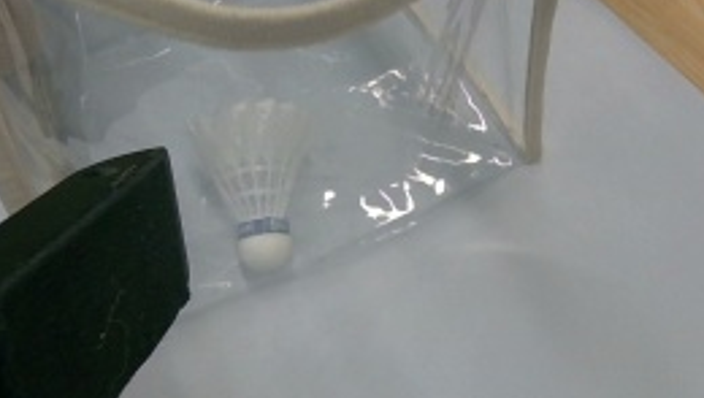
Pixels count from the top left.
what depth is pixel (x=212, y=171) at 34.8 cm
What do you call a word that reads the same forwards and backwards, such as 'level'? a palindrome
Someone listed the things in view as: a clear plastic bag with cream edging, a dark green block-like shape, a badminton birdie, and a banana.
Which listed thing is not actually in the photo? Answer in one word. banana
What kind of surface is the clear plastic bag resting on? It is resting on a smooth, pale grey-white surface.
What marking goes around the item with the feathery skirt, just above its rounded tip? a blue band
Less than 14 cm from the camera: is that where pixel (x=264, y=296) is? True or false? false
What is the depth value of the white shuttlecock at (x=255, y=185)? 33.8 cm
